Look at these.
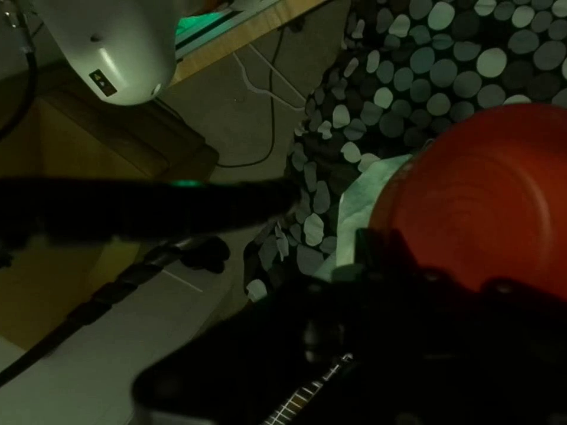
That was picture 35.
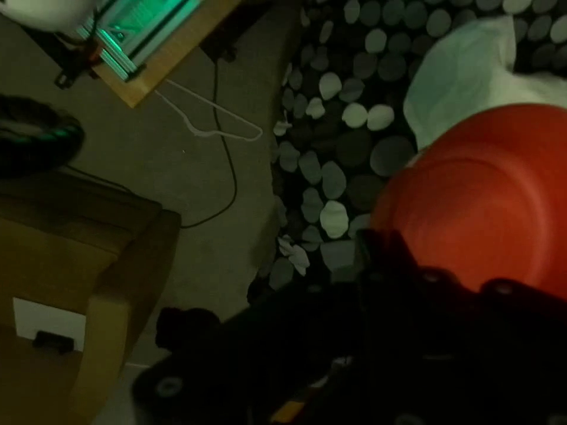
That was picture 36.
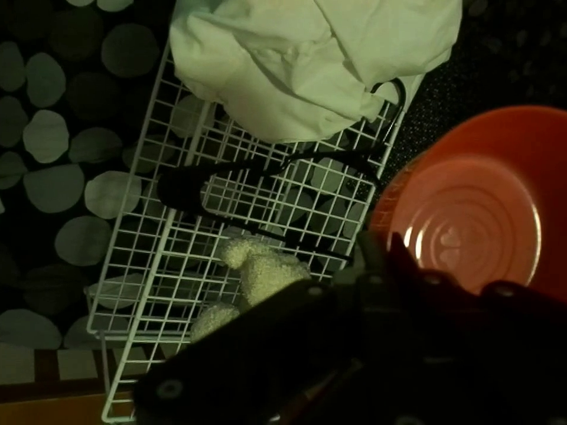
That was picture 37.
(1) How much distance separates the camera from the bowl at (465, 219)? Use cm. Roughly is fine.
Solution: 20 centimetres from the camera.
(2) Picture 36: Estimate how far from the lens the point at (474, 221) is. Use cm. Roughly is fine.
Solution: About 19 centimetres from the camera.
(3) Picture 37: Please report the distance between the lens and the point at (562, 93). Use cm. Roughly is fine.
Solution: 104 centimetres or so.
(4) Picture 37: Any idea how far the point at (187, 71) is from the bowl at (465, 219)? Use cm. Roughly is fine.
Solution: It's about 29 centimetres.
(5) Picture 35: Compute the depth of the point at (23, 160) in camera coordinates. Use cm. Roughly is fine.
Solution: That's 188 centimetres.
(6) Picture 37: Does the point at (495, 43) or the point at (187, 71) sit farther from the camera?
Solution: The point at (495, 43) is farther.
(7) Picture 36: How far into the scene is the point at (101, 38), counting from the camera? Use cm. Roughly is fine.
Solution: It's 74 centimetres away.
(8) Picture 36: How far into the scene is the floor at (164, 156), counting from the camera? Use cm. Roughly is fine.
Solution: That's 174 centimetres.
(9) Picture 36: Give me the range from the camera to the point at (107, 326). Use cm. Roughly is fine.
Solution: I'd estimate 134 centimetres.
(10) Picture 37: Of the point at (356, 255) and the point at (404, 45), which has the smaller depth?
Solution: The point at (356, 255), it seems.
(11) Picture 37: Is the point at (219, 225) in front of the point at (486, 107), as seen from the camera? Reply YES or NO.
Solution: YES.
